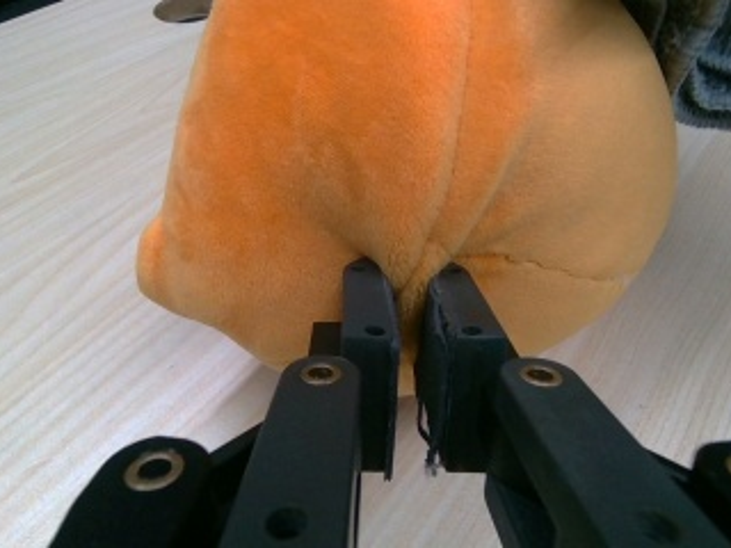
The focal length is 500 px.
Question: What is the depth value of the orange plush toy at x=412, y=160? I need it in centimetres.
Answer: 10.0 cm or so.

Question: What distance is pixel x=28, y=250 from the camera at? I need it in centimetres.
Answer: About 20.5 cm from the camera.

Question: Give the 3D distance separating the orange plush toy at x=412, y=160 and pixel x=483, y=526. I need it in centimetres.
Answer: 10.6 cm

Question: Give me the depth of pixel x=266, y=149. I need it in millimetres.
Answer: Roughly 106 mm.

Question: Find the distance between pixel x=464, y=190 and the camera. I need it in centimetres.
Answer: Close to 9.3 cm.

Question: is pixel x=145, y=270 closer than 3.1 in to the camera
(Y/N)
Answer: N

